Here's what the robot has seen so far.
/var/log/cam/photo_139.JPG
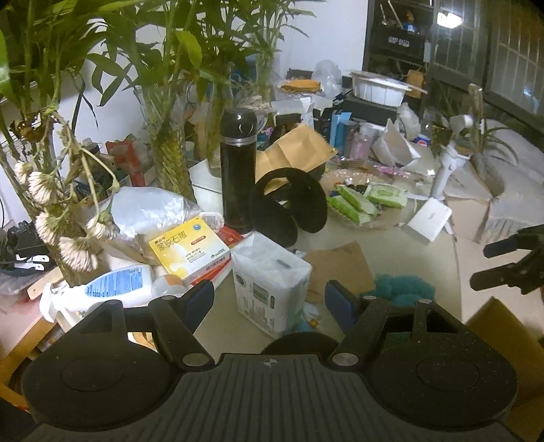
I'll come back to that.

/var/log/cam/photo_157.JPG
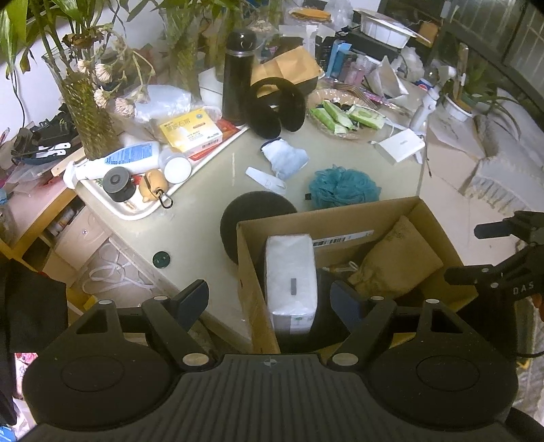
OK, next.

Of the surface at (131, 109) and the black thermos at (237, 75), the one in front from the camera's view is the surface at (131, 109).
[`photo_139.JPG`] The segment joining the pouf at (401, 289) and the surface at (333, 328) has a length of 112 mm.
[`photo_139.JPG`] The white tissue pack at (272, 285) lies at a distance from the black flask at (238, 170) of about 222 mm.
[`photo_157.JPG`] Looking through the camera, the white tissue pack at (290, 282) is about 229 mm away.
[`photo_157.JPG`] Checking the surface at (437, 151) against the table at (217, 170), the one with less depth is the table at (217, 170).
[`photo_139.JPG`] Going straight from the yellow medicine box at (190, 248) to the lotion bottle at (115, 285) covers 136 mm.
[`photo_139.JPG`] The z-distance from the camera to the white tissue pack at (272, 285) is 251 mm.
